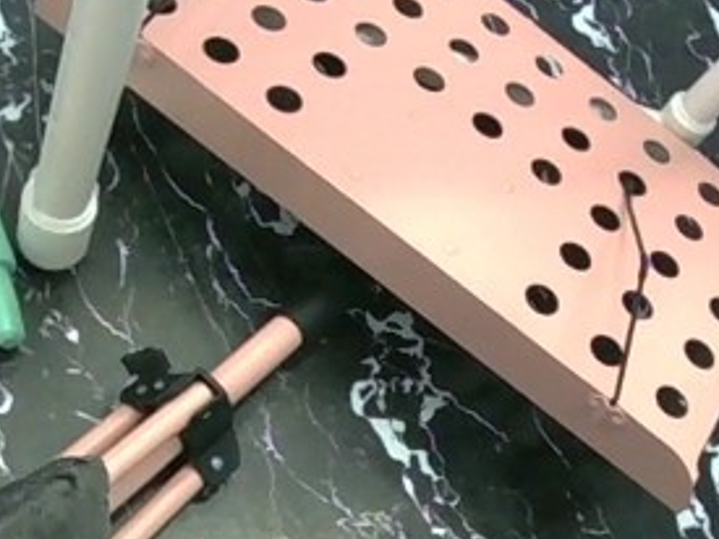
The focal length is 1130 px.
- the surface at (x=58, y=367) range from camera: 0.55m
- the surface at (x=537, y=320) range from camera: 0.57m
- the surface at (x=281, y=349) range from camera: 0.56m
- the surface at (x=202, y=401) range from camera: 0.50m
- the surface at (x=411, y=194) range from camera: 0.60m
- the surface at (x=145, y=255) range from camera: 0.59m
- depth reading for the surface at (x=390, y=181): 0.60m
